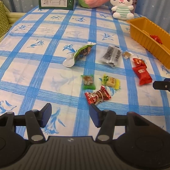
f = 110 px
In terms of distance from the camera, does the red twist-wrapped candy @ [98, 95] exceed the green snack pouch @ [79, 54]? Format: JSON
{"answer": false}
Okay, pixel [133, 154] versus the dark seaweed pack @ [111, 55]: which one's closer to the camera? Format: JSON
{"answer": "pixel [133, 154]"}
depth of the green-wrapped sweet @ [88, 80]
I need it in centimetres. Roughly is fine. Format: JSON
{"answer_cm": 26}
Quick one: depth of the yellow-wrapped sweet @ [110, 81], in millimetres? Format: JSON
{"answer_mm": 269}
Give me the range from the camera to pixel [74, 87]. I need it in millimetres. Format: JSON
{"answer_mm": 260}
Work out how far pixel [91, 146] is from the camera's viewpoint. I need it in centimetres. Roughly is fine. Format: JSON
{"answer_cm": 6}
